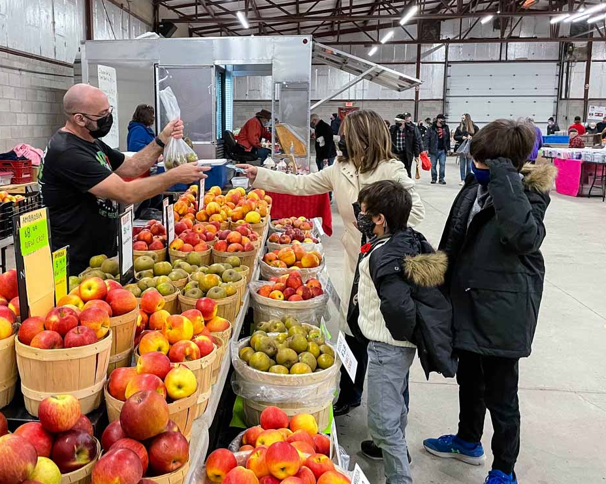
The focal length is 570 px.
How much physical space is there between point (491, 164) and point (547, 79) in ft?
82.4

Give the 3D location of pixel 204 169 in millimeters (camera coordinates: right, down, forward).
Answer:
(-471, -344, 2690)

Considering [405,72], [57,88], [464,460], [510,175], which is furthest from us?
[405,72]

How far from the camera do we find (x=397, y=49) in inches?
945

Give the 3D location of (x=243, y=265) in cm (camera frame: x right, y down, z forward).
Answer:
(-31, 13, 301)

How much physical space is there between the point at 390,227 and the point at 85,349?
1.32m

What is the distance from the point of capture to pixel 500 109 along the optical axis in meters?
24.6

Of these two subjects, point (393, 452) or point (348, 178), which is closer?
point (393, 452)

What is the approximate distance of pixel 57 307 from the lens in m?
1.52

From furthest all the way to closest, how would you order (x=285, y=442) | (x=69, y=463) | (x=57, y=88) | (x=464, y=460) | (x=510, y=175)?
(x=57, y=88), (x=464, y=460), (x=510, y=175), (x=285, y=442), (x=69, y=463)

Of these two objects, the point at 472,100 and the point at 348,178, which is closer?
the point at 348,178

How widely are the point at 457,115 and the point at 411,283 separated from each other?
24.0 meters

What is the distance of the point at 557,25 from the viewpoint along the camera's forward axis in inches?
927

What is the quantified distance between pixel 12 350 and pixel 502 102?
2573cm

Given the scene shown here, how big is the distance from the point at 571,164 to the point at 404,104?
41.3 feet

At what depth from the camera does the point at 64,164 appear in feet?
8.19

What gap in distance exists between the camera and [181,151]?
9.96 ft

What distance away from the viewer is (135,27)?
1489cm

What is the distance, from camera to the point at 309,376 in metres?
2.25

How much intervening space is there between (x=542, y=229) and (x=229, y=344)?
129 centimetres

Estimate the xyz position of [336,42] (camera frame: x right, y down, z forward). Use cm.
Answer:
(141, -842, 2377)

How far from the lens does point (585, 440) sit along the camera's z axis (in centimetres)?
311

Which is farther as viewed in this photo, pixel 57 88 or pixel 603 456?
pixel 57 88
